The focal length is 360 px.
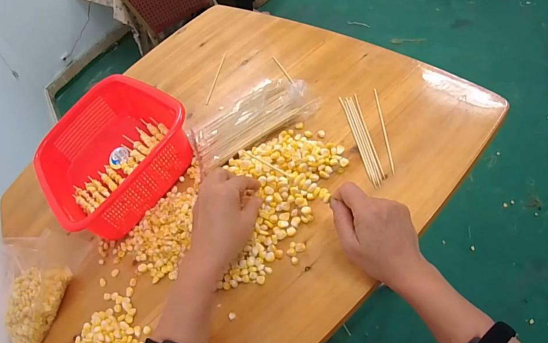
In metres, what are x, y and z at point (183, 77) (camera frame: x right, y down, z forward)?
(-0.184, -0.192, 0.695)

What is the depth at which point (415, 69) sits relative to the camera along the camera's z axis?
0.50 m

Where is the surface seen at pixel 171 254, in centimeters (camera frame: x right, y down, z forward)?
(-12.7, 10.1, 42.0)

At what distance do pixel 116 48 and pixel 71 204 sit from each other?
9.465 feet

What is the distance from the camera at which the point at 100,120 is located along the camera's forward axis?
65.8cm

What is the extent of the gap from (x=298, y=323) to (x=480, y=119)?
1.119ft

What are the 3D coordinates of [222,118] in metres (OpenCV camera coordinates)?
(-0.076, -0.078, 0.522)

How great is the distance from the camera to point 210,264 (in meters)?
0.33

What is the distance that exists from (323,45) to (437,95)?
23.5 centimetres

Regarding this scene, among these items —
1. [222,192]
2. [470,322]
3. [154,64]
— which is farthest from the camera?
[154,64]

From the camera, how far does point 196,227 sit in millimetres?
355

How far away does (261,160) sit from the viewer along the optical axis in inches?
17.61

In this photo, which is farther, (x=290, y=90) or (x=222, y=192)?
(x=290, y=90)

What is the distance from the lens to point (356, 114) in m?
0.47

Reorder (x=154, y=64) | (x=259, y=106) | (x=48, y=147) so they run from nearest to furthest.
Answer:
(x=259, y=106)
(x=48, y=147)
(x=154, y=64)

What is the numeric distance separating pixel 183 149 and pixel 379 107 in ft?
0.92

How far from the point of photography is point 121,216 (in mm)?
449

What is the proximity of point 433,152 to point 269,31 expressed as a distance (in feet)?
1.44

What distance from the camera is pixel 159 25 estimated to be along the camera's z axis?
1.72 meters

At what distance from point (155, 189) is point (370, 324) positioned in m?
0.80

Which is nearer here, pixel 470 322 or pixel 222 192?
pixel 470 322

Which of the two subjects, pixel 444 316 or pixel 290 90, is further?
pixel 290 90

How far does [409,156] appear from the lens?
0.41m
